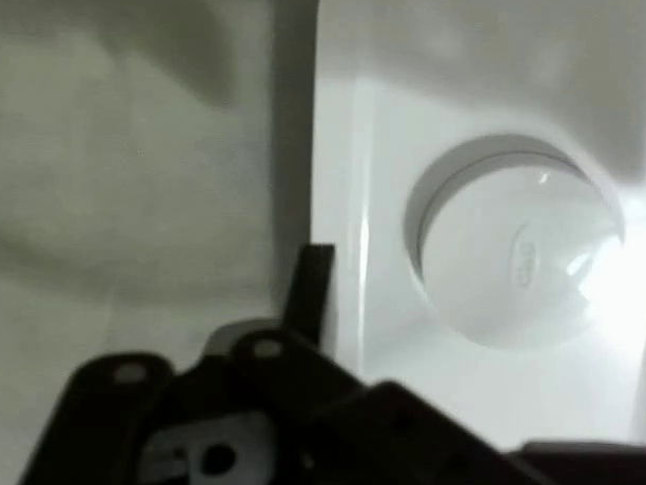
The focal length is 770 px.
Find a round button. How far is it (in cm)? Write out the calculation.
Position in the image: (521, 244)
Opposite edges: (479, 343), (553, 158)
Span in the image = sqrt((553 - 479)^2 + (343 - 158)^2) = 199 px
True span: about 6.0 cm
Distance from the camera = focal length * true span / span in the image = 770 * 6.0 / 199 = 23.2 cm
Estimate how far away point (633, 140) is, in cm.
22.1
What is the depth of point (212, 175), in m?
0.225
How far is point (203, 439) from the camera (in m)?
0.111
